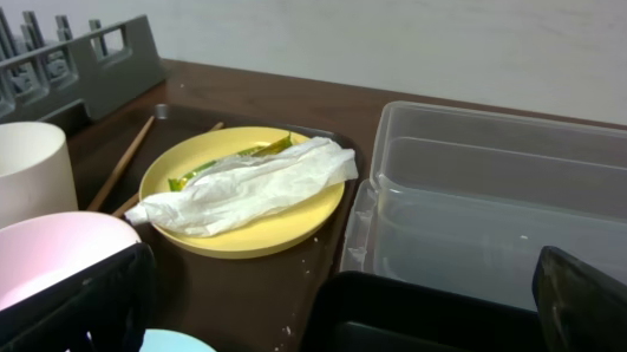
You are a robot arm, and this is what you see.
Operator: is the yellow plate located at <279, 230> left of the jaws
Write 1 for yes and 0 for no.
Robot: 1
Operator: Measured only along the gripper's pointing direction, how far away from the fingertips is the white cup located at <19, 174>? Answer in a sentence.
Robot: Looking down the gripper's axis, the fingertips are behind the white cup located at <19, 174> by 14.8 centimeters.
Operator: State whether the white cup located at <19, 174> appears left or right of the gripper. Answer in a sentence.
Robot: Compared with the jaws, the white cup located at <19, 174> is off to the left.
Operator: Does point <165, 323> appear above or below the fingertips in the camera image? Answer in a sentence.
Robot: In the camera image, point <165, 323> is below the fingertips.
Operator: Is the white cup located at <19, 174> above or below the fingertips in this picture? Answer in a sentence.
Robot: The white cup located at <19, 174> appears above the fingertips in the picture.
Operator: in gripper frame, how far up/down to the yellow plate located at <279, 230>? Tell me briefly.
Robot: Move the gripper 13.5 centimeters down.
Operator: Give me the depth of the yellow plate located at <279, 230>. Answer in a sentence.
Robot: The yellow plate located at <279, 230> is at a depth of 32.6 centimeters.
